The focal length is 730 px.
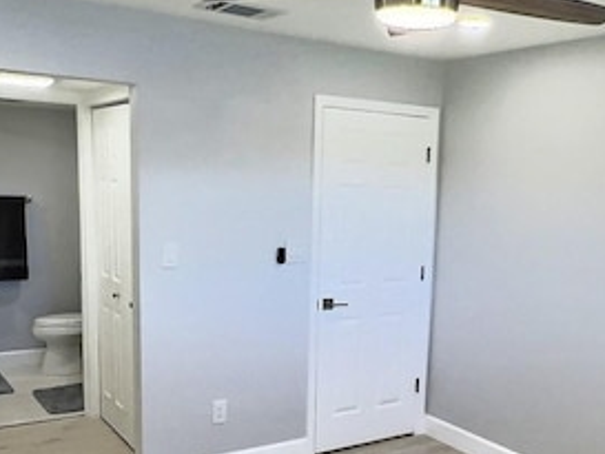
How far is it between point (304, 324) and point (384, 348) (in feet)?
2.06

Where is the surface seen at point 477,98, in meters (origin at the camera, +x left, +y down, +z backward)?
(-1.06, -0.76, -4.37)

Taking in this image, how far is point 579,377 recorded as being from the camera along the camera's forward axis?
369 cm

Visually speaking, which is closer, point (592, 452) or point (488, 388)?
point (592, 452)

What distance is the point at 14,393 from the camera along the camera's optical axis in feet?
18.4

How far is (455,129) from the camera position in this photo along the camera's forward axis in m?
4.54

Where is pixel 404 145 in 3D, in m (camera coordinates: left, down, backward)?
(-0.64, -0.49, -4.51)

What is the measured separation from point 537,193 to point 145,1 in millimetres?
2204

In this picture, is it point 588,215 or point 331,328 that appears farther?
point 331,328

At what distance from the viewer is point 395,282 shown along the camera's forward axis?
15.0 ft

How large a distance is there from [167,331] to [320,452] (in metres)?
1.28

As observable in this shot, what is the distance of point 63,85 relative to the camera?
15.6ft

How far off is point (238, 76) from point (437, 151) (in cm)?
140

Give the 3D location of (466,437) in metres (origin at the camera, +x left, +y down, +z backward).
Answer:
(-1.03, 1.32, -4.40)

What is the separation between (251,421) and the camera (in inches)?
163

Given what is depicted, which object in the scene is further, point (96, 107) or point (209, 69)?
point (96, 107)

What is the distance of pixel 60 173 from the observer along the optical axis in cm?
656

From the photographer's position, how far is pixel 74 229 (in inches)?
263

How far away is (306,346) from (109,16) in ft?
6.61

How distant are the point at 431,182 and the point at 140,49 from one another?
1917 millimetres

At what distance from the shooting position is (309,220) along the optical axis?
422 centimetres
